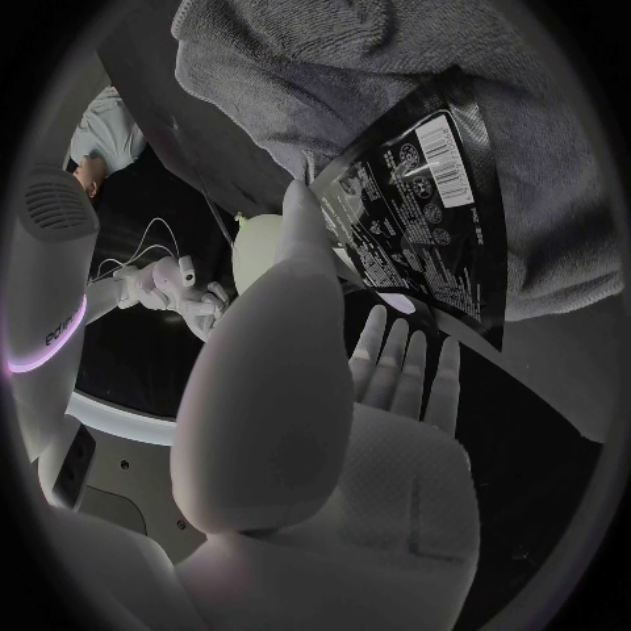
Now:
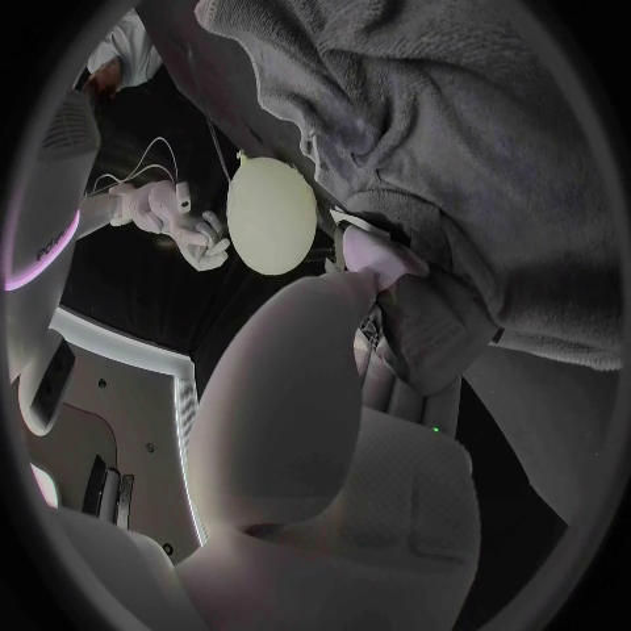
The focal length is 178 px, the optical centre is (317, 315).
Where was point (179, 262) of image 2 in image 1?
[188, 336]
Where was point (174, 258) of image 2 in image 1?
[182, 333]
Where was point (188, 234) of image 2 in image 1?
[194, 305]
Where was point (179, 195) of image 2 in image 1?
[183, 268]
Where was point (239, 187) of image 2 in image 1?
[242, 248]
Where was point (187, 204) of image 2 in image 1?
[191, 277]
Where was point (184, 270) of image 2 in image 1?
[195, 343]
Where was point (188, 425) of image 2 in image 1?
hidden
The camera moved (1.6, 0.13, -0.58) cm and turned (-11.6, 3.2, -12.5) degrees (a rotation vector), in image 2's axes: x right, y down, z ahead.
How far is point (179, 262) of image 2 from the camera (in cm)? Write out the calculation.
Match in image 1: (188, 336)
Lens distortion: too large to triangulate
Depth by eye ≈ 111.5 cm
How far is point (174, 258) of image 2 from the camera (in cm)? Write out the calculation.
Match in image 1: (182, 333)
Lens distortion: too large to triangulate
Depth by eye ≈ 107.3 cm
